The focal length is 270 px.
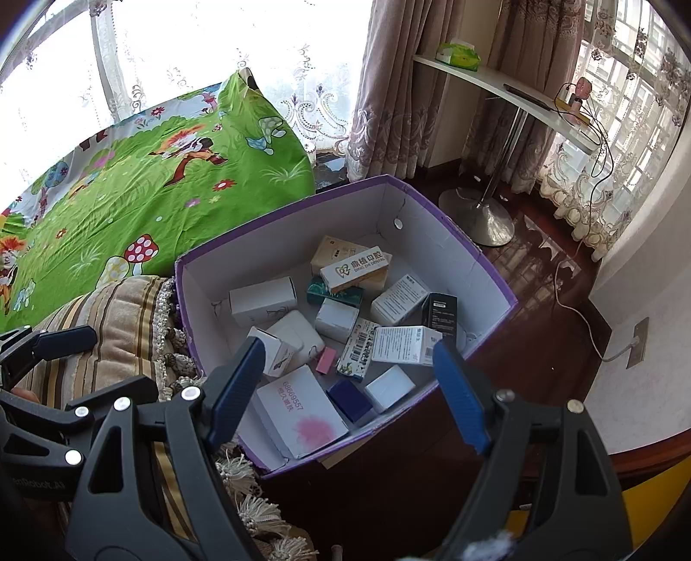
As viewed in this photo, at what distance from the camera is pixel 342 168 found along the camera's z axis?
122.9cm

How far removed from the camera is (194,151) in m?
0.415

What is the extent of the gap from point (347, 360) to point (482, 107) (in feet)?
4.982

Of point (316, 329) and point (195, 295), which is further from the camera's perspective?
point (316, 329)

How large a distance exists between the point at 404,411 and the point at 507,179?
5.248 feet

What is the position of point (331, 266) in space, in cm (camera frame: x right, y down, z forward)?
(-2.2, -0.3, 31.9)

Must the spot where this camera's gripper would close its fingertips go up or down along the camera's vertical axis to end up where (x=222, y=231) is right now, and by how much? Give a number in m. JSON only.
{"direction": "up", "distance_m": 0.080}

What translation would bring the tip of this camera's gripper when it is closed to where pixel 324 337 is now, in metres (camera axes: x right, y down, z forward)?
(-0.033, 0.050, 0.197)

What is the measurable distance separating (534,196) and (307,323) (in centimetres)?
157.8

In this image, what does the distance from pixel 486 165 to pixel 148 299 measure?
168.5 cm

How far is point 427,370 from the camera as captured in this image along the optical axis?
292 millimetres

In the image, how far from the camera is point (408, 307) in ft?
1.052

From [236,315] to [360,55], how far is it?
1.012 m

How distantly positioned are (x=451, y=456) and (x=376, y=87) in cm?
130.1

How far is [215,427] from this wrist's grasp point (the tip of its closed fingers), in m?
0.080

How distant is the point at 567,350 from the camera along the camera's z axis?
33.60 inches

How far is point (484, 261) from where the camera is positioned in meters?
0.279

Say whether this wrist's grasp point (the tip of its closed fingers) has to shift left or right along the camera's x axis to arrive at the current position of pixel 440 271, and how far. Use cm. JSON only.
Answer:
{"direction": "right", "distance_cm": 12.4}

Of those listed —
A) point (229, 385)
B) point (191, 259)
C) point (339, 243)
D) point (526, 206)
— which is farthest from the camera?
point (526, 206)

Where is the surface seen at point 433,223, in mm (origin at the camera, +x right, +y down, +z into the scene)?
(109, -59, 334)

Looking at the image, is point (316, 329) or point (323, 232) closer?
point (316, 329)

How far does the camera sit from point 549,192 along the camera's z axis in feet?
3.907

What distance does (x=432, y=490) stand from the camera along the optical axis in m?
0.599

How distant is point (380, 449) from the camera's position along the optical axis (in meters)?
0.686

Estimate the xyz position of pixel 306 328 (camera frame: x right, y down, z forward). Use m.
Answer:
(-0.053, 0.073, 0.313)

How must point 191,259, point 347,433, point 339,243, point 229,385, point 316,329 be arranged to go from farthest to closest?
point 339,243, point 316,329, point 191,259, point 347,433, point 229,385

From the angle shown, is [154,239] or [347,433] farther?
[154,239]
